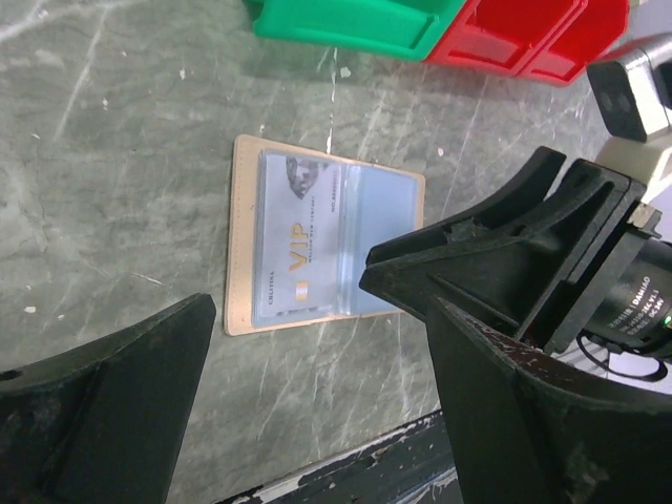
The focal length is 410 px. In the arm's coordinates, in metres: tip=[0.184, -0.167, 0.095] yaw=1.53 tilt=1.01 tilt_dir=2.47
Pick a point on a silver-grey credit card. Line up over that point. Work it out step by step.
Silver-grey credit card: at (297, 275)
Spot straight below the gripper: (223, 277)
Gap right in the picture ~ 0.047 m
Gap up in the picture ~ -0.004 m
Picture right, in the arm's axes = (cos(yaw), sin(yaw)) = (cos(1.53), sin(1.53)) = (0.041, 0.999)
Picture up, in the arm's axes = (-sin(yaw), cos(yaw)) = (-0.999, 0.041)
Move = gap right * picture right + gap up * picture up = 0.047 * (0.041, 0.999) + (-0.004) * (-0.999, 0.041) = (0.006, 0.047) m
Goal = tip + move = (0.184, -0.167) + (0.006, 0.047) = (0.190, -0.120) m
Distance to move = sqrt(0.006**2 + 0.047**2) = 0.047 m
Lined up before the move (within 0.02 m)? 0.047 >= 0.02, so no
